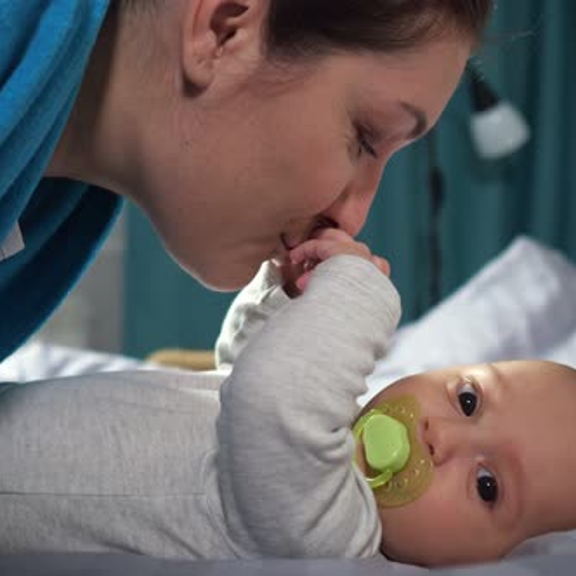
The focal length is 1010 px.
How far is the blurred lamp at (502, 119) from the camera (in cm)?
332.0
